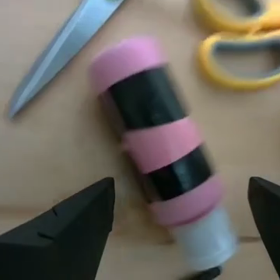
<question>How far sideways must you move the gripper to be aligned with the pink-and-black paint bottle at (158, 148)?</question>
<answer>Left by 1.1cm.</answer>
